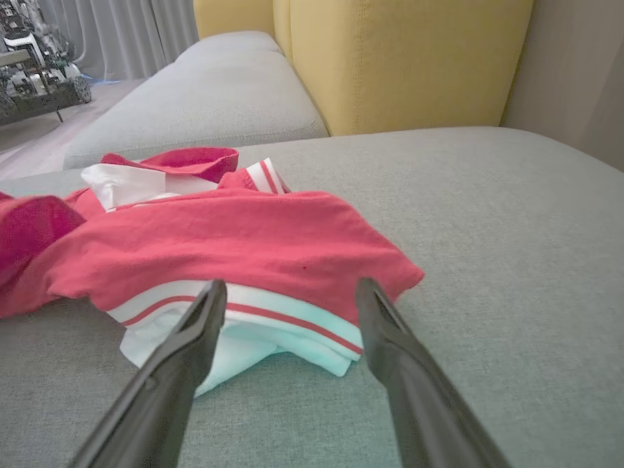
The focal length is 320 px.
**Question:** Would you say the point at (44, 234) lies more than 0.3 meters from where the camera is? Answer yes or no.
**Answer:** No

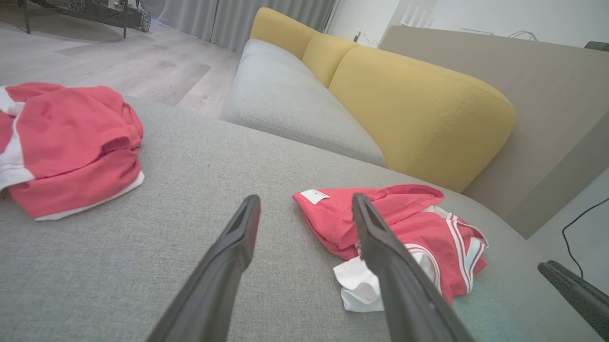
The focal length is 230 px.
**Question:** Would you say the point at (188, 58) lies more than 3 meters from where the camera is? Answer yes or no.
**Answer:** No

